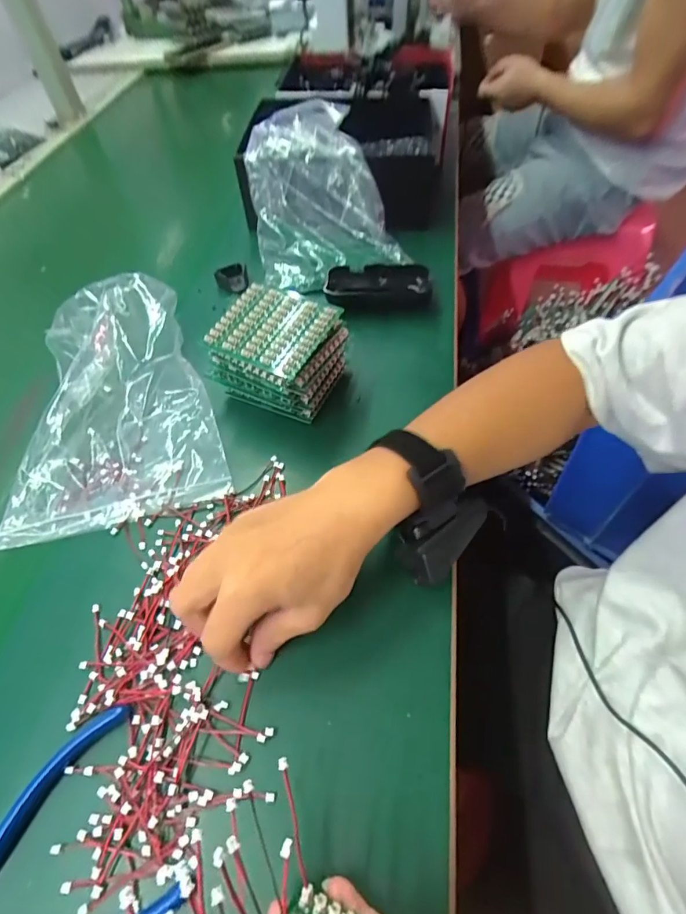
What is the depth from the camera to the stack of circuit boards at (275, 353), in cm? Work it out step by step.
Opposite edges: (209, 328), (342, 375)
Real span parallel to the image plane ≈ 12.1 cm
Span in pixels = √((342 - 209)² + (375 - 328)²) = 141 px
Focal length ≈ 460 px
Depth = focal length × real span / span in pixels = 460 × 12.1 / 141 = 39.5 cm
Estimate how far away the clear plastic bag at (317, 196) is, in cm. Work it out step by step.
Opposite edges: (266, 120), (320, 291)
Real span parallel to the image plane ≈ 20.2 cm
Span in pixels = √((320 - 266)² + (291 - 120)²) = 179 px
Depth = focal length × real span / span in pixels = 460 × 20.2 / 179 = 51.9 cm
